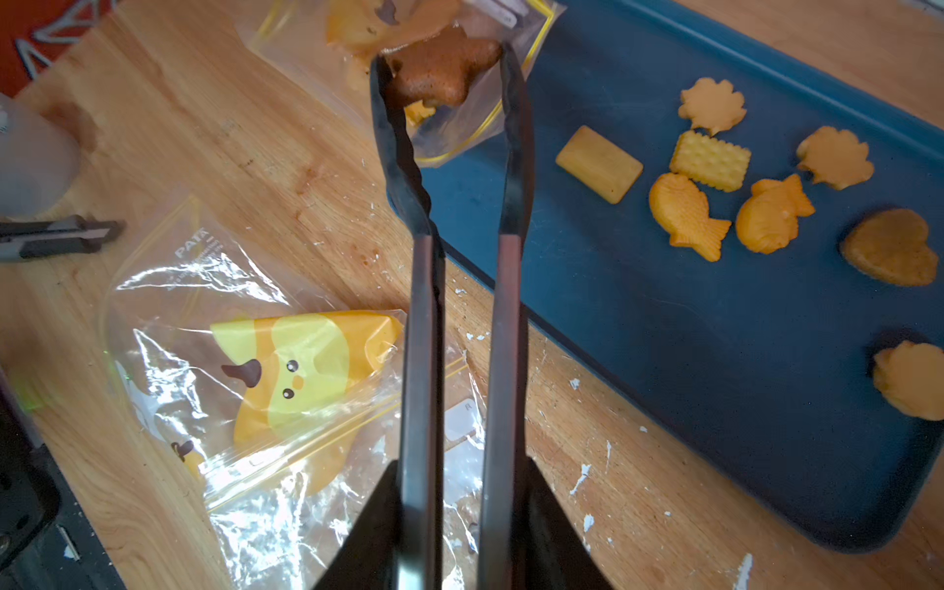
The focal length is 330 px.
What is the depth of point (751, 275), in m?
0.229
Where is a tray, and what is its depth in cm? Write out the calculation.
Position in the image: (663, 331)
Edges: (656, 421), (823, 72)
Size in pixels = √((823 - 656)² + (421 - 72)²) = 387 px
Real size ≈ 27.2 cm
Distance from the camera = focal length · real size / size in pixels = 330 · 27.2 / 387 = 23.2 cm
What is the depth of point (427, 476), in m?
0.073
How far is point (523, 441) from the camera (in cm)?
7.6
